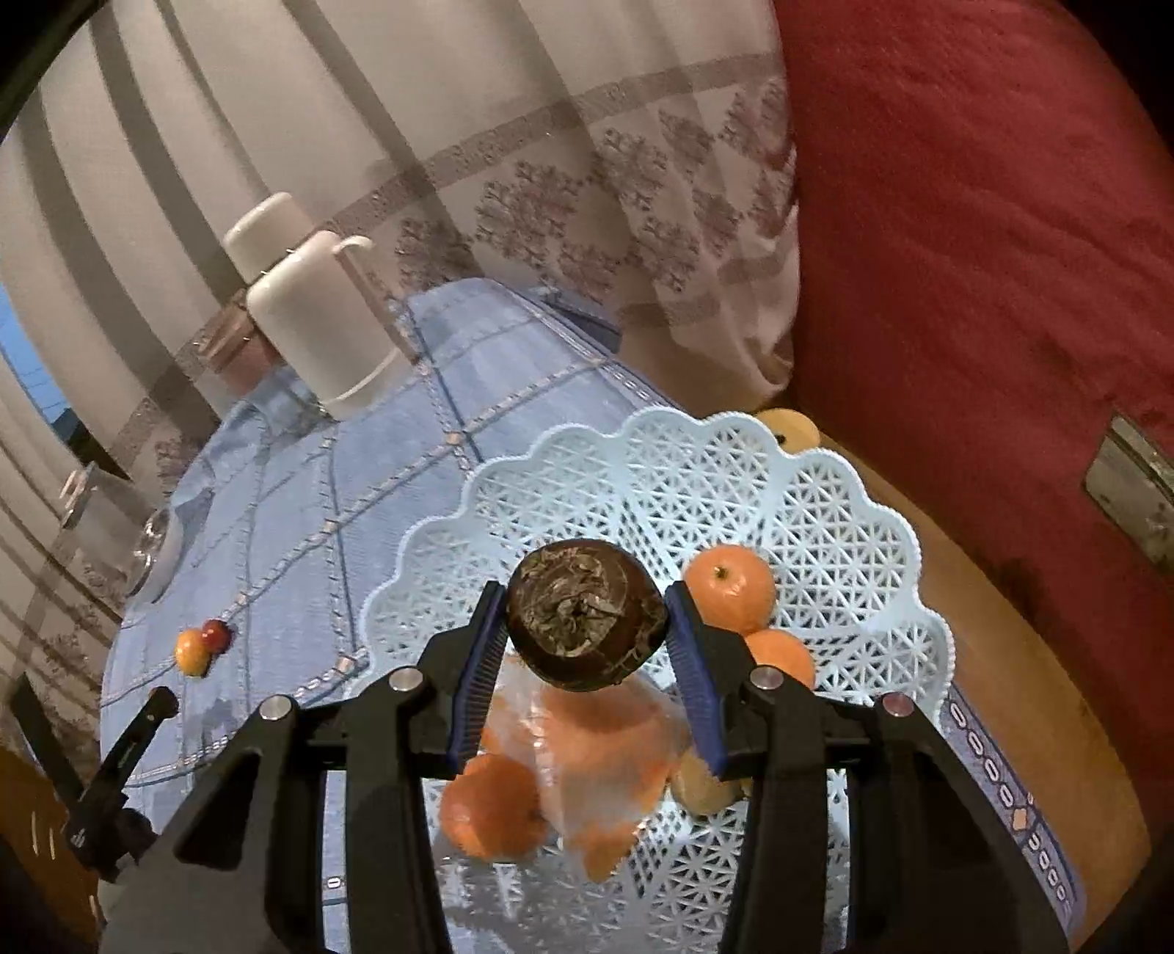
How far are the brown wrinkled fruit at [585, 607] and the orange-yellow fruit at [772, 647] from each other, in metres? 0.076 m
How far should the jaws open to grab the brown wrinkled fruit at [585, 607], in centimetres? 3.8 cm
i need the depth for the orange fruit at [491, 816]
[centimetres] 10.9 cm
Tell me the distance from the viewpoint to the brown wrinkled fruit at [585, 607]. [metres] 0.105 m
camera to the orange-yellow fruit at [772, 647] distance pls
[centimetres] 13.7 cm
